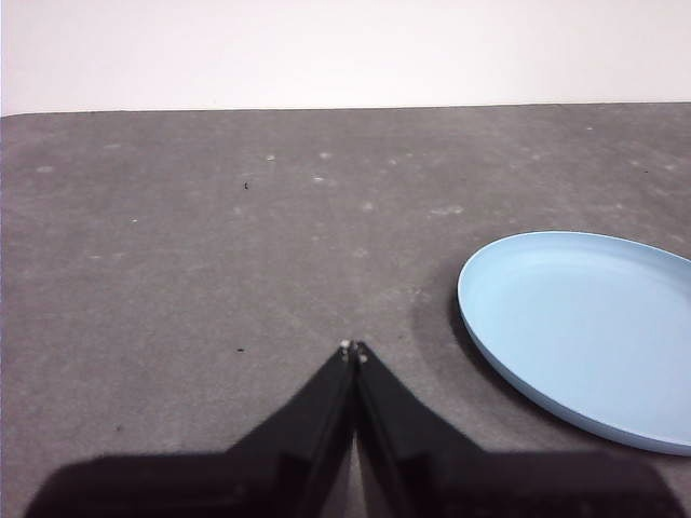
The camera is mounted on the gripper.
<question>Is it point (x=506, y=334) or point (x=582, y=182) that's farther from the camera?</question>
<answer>point (x=582, y=182)</answer>
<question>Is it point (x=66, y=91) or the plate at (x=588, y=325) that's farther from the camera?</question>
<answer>point (x=66, y=91)</answer>
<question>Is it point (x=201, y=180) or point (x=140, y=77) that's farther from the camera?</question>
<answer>point (x=140, y=77)</answer>
